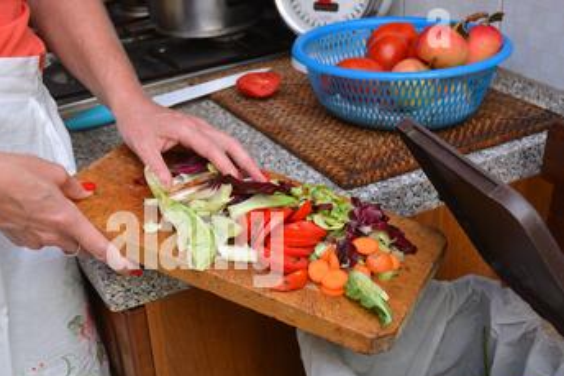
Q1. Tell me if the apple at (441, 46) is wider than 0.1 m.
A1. No

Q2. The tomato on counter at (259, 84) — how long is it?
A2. About 0.06 m

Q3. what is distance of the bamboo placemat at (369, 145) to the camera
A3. About 1.49 m

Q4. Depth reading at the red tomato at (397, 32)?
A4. About 1.55 m

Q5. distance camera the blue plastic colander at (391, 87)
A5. About 1.46 m

